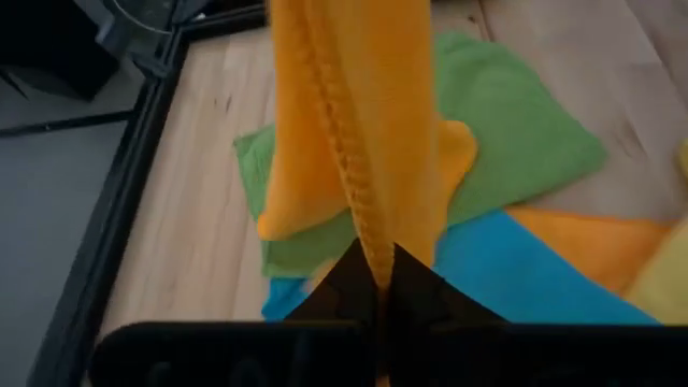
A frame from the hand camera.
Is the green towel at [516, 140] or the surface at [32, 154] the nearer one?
The green towel at [516, 140] is closest.
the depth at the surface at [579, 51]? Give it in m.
The camera is 0.342 meters from the surface at [579, 51].
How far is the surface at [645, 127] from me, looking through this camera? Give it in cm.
I'd say 29.1 centimeters.
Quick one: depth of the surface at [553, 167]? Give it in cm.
I'd estimate 28.2 centimeters.
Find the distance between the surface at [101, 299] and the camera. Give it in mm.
Looks like 307 millimeters.
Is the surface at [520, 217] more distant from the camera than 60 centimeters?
no
